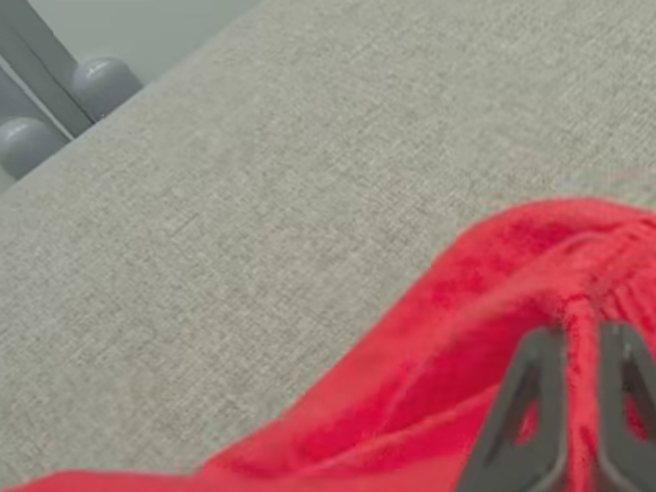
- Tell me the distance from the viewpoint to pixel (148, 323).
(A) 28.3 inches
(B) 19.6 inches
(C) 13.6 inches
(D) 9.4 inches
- D
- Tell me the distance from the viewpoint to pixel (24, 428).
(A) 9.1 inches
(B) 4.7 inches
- A
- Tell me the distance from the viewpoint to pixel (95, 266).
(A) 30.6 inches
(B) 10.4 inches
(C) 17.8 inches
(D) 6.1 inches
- B
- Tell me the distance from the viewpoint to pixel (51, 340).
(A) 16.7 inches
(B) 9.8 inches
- B
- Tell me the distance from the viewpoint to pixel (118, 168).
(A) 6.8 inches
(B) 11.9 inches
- B
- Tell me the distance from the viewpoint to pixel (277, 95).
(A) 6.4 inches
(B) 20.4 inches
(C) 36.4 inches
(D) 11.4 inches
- D
